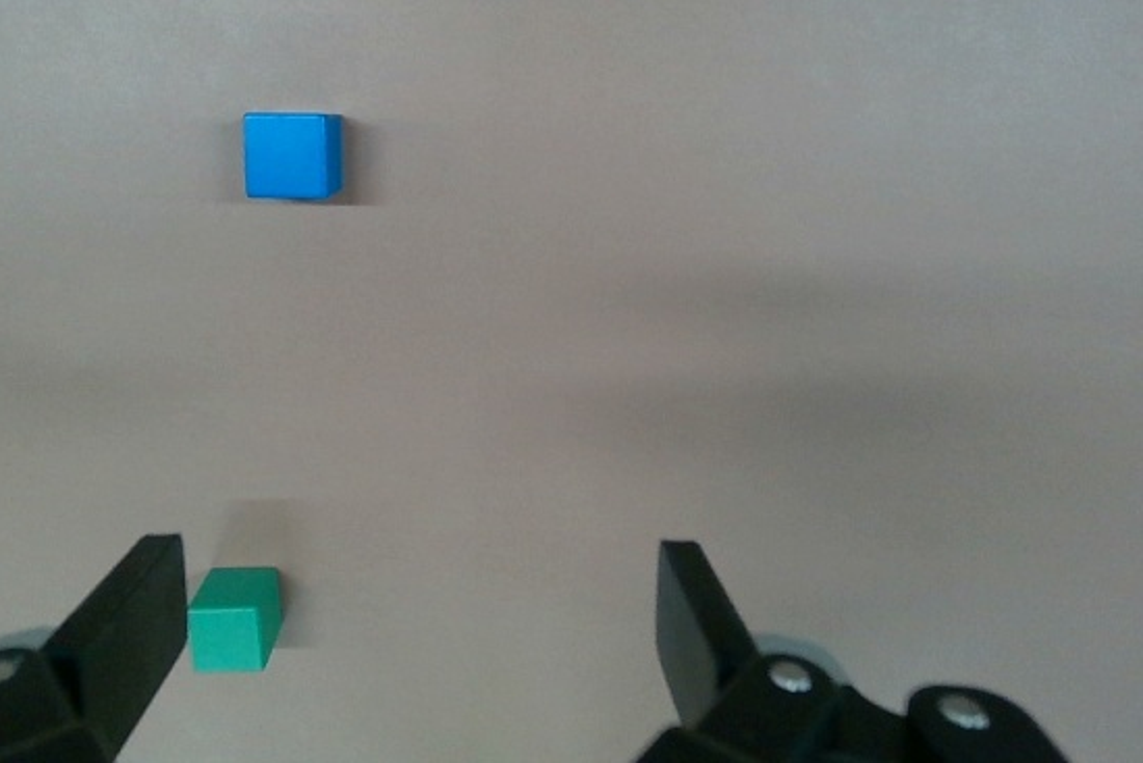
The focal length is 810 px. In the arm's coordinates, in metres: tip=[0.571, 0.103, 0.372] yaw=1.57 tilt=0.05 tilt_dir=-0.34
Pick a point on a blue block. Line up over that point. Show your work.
Blue block: pixel (296, 148)
Where the gripper would land: (471, 264)
Error right in the image ≈ -0.101 m
Error up in the image ≈ 0.078 m
Image right, in the arm's axes = (cos(yaw), sin(yaw)) = (cos(1.57), sin(1.57)) = (0.001, 1.000)
Image up, in the arm's axes = (-sin(yaw), cos(yaw)) = (-1.000, 0.001)
Move = error right * image right + error up * image up = -0.101 * (0.001, 1.000) + 0.078 * (-1.000, 0.001) = (-0.078, -0.101) m
Goal = tip + move = (0.571, 0.103) + (-0.078, -0.101) = (0.493, 0.002) m
Distance to move = sqrt((-0.078)^2 + (-0.101)^2) = 0.128 m
Lined up to begin with (within 0.02 m)? 0.128 >= 0.02, so no
